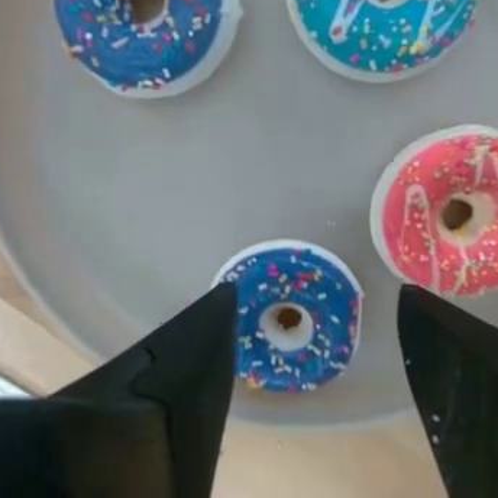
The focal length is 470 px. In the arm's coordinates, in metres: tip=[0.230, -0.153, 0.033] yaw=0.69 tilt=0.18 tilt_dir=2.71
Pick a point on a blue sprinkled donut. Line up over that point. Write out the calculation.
Blue sprinkled donut: at (298, 288)
Spot straight below the gripper: (319, 280)
Offset right in the picture ≈ -0.006 m
Offset up in the picture ≈ -0.003 m
Picture right, in the arm's axes = (cos(yaw), sin(yaw)) = (cos(0.69), sin(0.69)) = (0.771, 0.637)
Picture up, in the arm's axes = (-sin(yaw), cos(yaw)) = (-0.637, 0.771)
Move = offset right · picture right + offset up · picture up = -0.006 · (0.771, 0.637) + (-0.003) · (-0.637, 0.771) = (-0.003, -0.006) m
New position = tip + move = (0.230, -0.153) + (-0.003, -0.006) = (0.227, -0.159) m
Distance to move = √((-0.003)² + (-0.006)²) = 0.007 m
Lined up before moving (within 0.02 m)? 0.007 < 0.02, so yes
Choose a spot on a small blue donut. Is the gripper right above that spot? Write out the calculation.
Small blue donut: at (375, 39)
Spot straight below the gripper: (319, 280)
Offset right in the picture ≈ 0.012 m
Offset up in the picture ≈ 0.065 m
Picture right, in the arm's axes = (cos(yaw), sin(yaw)) = (cos(0.69), sin(0.69)) = (0.771, 0.637)
Picture up, in the arm's axes = (-sin(yaw), cos(yaw)) = (-0.637, 0.771)
Move = offset right · picture right + offset up · picture up = 0.012 · (0.771, 0.637) + 0.065 · (-0.637, 0.771) = (-0.032, 0.058) m
New position = tip + move = (0.230, -0.153) + (-0.032, 0.058) = (0.198, -0.095) m
Distance to move = √((-0.032)² + 0.058²) = 0.066 m
Lined up (within 0.02 m)? 0.066 ≥ 0.02, so no
